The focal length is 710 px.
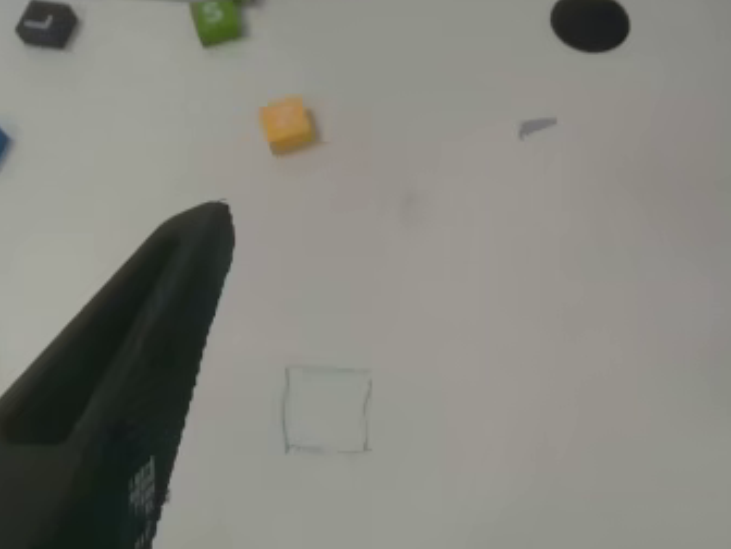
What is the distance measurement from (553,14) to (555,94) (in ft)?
0.241

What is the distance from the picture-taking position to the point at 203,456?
1.329 ft

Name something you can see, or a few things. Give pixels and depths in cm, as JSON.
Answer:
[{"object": "bare drawn square", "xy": [327, 410], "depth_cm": 40.9}]

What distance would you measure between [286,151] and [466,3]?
18.0cm

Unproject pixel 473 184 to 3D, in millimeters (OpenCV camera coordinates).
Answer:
(72, -59, 459)

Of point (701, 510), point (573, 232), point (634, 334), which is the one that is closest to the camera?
point (701, 510)

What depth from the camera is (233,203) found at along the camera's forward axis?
0.466 metres

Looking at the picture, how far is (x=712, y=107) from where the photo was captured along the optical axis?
470 mm

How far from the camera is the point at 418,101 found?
488 mm

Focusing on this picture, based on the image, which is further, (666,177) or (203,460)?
(666,177)

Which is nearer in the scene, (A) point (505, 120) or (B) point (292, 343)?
(B) point (292, 343)

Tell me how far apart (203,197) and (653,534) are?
0.337m

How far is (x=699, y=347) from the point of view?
40.6 cm

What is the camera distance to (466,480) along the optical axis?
0.388 meters

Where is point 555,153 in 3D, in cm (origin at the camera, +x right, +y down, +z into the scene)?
(12.9, -8.1, 46.5)

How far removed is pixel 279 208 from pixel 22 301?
16.4cm

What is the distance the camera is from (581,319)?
0.419 m

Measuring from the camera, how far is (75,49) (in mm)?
524
